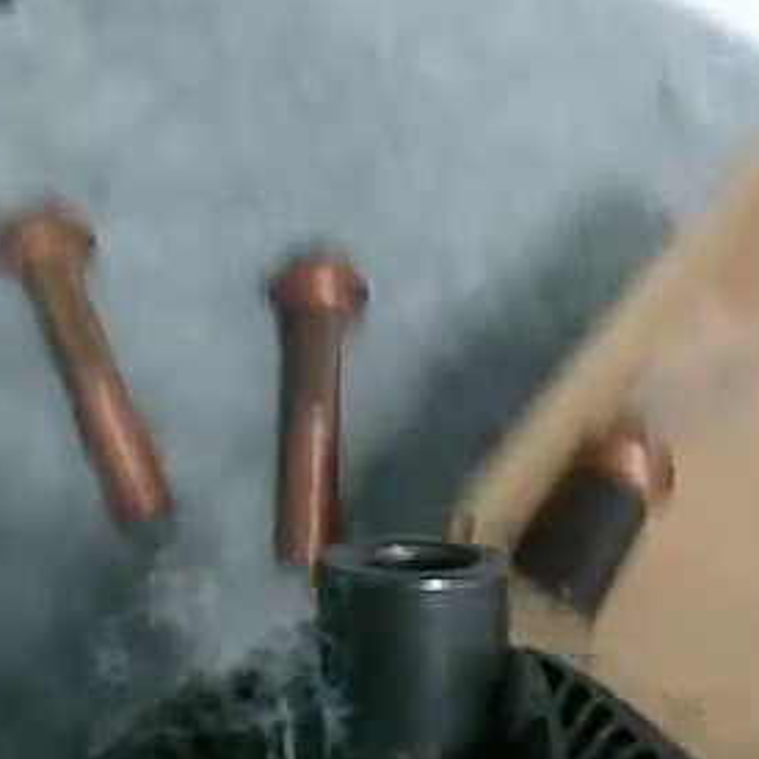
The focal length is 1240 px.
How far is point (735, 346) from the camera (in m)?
0.316
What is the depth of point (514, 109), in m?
0.369
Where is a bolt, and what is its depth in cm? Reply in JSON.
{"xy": [45, 247], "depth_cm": 24.8}
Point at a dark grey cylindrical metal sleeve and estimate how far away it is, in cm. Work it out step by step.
Pixel: (415, 611)
Endpoints: (329, 742), (500, 742)
Apparent span = 500 - 329 = 171 px
Real span ~ 1.6 cm
Depth = focal length * real span / apparent span = 1240 * 1.6 / 171 = 11.6 cm
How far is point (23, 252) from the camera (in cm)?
24.7
